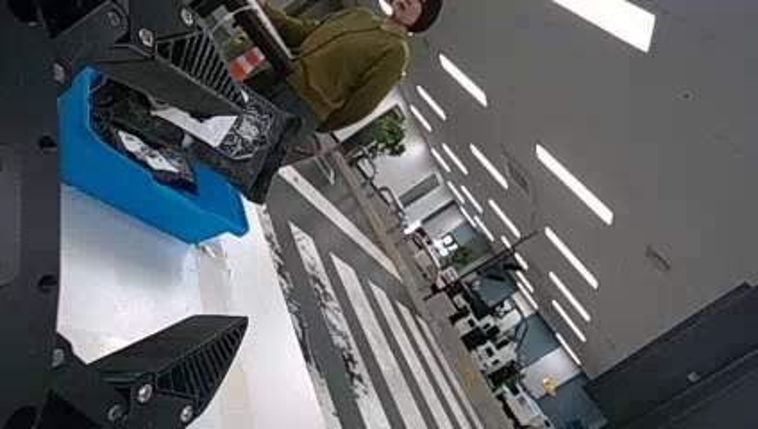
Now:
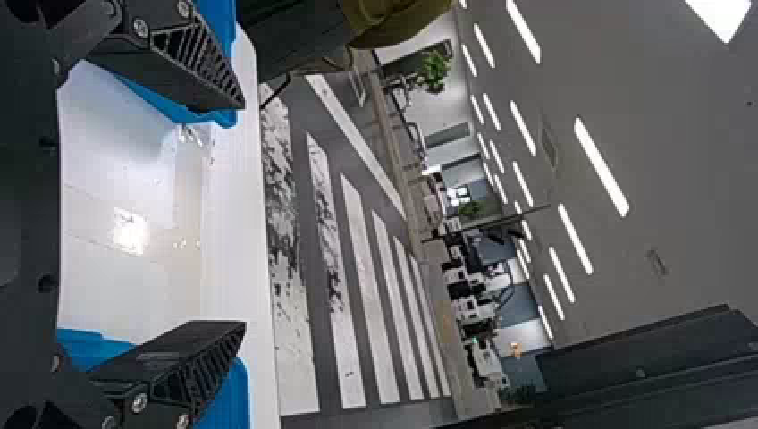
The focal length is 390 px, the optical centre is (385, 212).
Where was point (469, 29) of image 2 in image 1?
[413, 91]
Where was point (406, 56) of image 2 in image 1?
[362, 128]
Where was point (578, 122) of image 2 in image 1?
[539, 148]
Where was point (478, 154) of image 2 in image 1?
[453, 201]
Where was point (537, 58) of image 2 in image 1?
[483, 101]
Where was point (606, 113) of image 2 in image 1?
[562, 134]
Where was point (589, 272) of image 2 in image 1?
[594, 286]
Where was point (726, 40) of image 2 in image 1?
[645, 49]
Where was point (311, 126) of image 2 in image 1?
[291, 213]
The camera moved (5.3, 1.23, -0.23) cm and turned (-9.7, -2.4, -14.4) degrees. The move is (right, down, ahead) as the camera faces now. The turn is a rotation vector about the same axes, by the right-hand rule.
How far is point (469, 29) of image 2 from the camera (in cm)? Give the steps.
In image 1: (413, 91)
Lens distortion: small
Without the rotation = (413, 91) rotated by (9.7, 2.4, 14.4) degrees = (472, 28)
Parallax in x = 472 - 469 = 3 px, too small to triangulate
Depth ≈ 653.8 cm
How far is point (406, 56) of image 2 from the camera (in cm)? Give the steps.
In image 1: (362, 128)
Lens distortion: small
Without the rotation = (362, 128) rotated by (9.7, 2.4, 14.4) degrees = (409, 55)
Parallax in x = 409 - 406 = 3 px, too small to triangulate
Depth ≈ 683.5 cm
